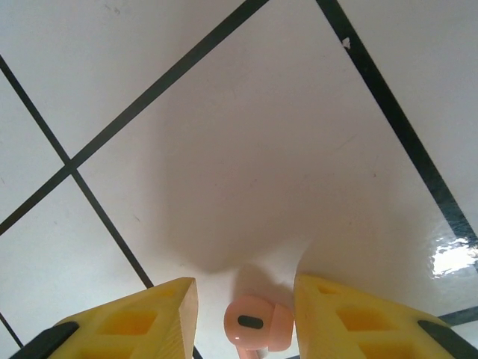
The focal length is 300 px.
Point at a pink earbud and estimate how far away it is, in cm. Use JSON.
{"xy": [258, 324], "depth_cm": 9.4}
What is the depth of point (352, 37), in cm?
6.9
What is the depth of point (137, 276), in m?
0.112
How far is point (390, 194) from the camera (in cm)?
7.6
